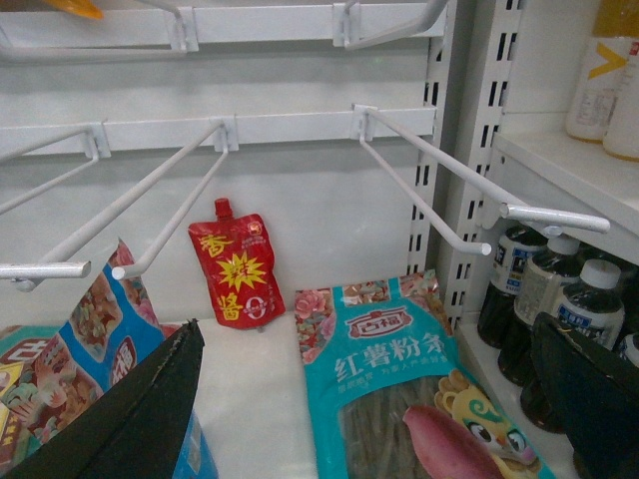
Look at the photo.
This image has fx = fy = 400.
- How much space is there between your fingertips and the sauce pouch @ (236, 265) in cm? Leave out the unit.
= 42.7
